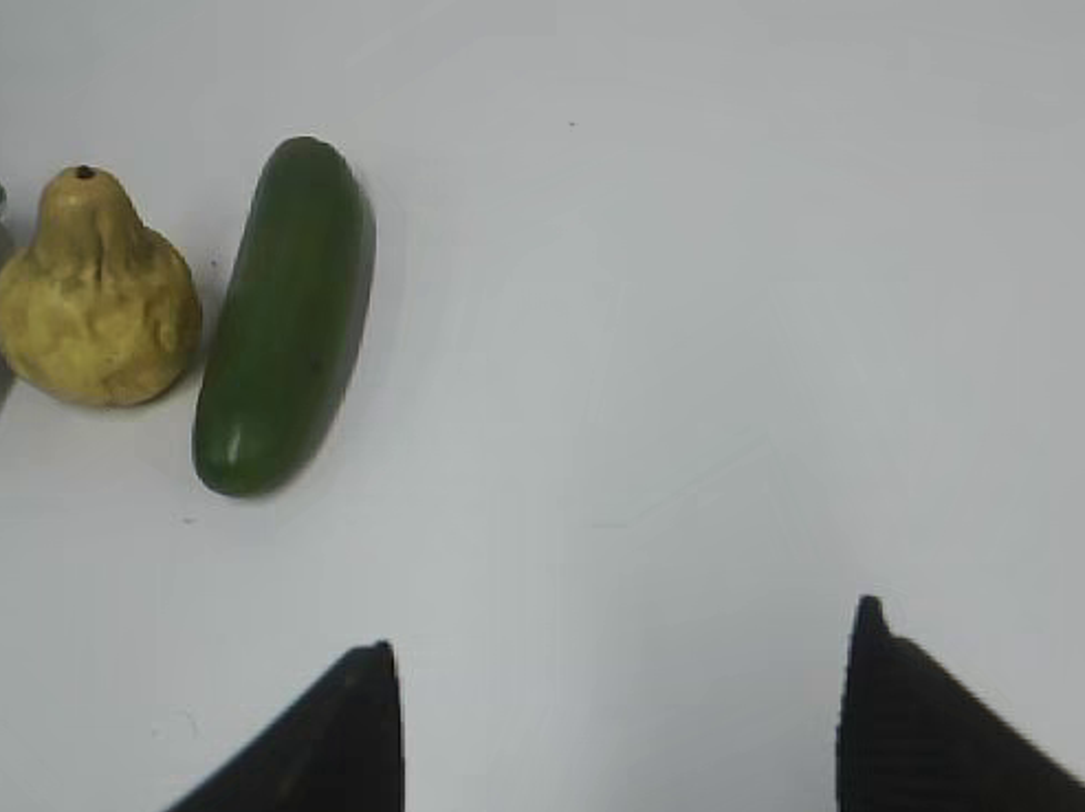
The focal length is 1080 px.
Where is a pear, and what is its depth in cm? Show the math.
Location: (93, 298)
Edge pixels: (53, 394), (147, 224)
Size in the image = sqrt((147 - 53)^2 + (394 - 224)^2) = 194 px
True size: about 7.0 cm
Depth = focal length * true size / size in the image = 1080 * 7.0 / 194 = 39.0 cm
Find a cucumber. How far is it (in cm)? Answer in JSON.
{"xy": [287, 315], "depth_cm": 40.1}
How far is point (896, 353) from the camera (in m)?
0.427
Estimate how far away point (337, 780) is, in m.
0.095
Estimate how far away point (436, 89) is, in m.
0.533
